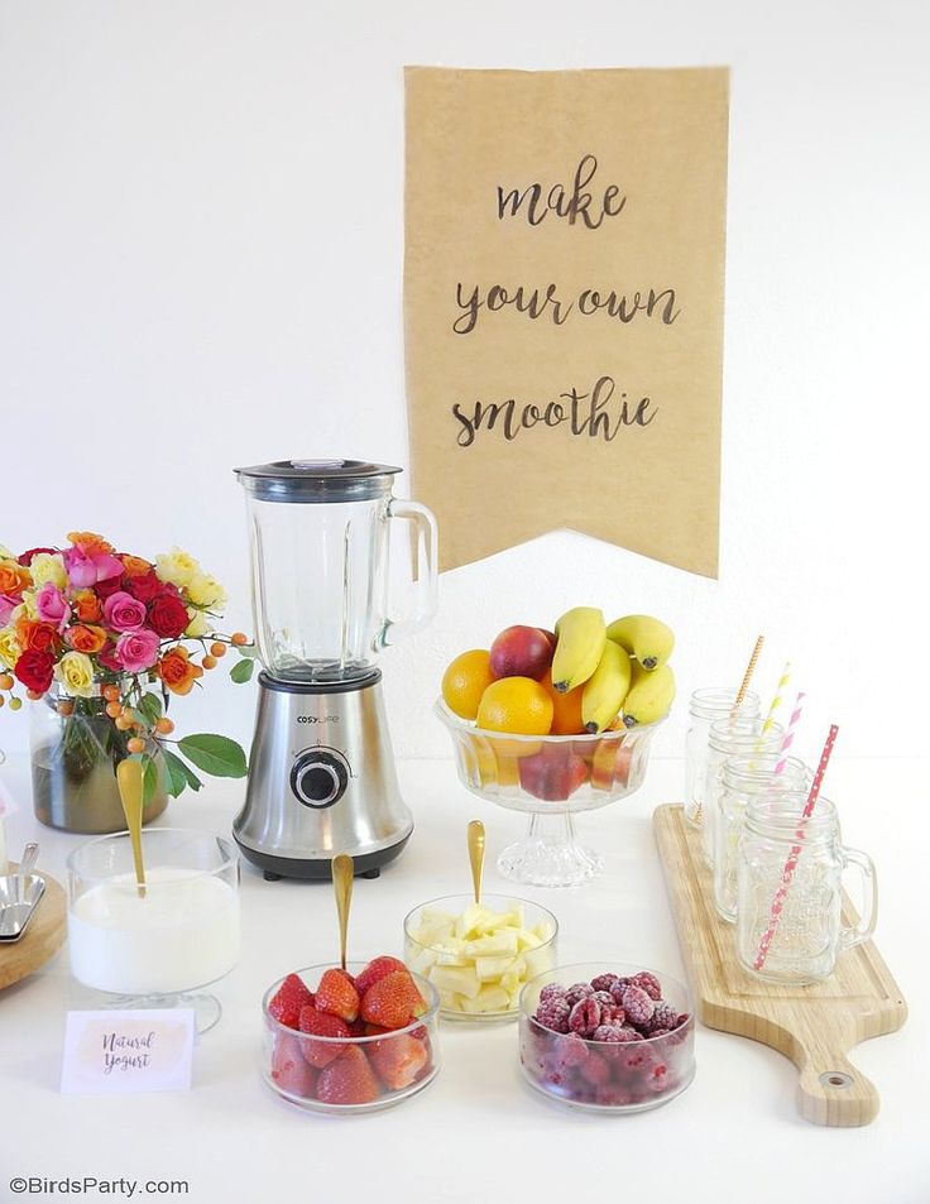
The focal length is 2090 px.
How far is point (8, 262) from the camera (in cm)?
214.7
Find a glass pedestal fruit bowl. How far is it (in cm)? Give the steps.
Pixel: (549, 790)
Endpoints: (455, 762), (624, 797)
Span in pixels = √((624 − 455)² + (797 − 762)²) = 173 px
Actual span ≈ 15.2 cm
Distance from the camera = focal length × actual span / span in pixels = 2090 × 15.2 / 173 = 183.6 cm
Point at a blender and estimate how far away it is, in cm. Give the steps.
Pixel: (327, 665)
Endpoints: (316, 877), (335, 460)
Span in pixels = √((335 − 316)² + (877 − 460)²) = 417 px
Actual span ≈ 36.9 cm
Distance from the camera = focal length × actual span / span in pixels = 2090 × 36.9 / 417 = 184.9 cm
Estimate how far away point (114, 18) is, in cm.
209.5
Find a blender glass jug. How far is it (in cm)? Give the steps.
Pixel: (330, 566)
Endpoints: (325, 460), (332, 680)
Span in pixels = √((332 − 325)² + (680 − 460)²) = 220 px
Actual span ≈ 20.7 cm
Distance from the camera = focal length × actual span / span in pixels = 2090 × 20.7 / 220 = 196.7 cm
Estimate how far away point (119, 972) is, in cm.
156.6
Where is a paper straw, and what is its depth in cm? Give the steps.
Pixel: (795, 853)
Endpoints: (757, 969), (835, 724)
Span in pixels = √((835 − 757)² + (969 − 724)²) = 257 px
Actual span ≈ 19.9 cm
Distance from the camera = focal length × actual span / span in pixels = 2090 × 19.9 / 257 = 161.8 cm
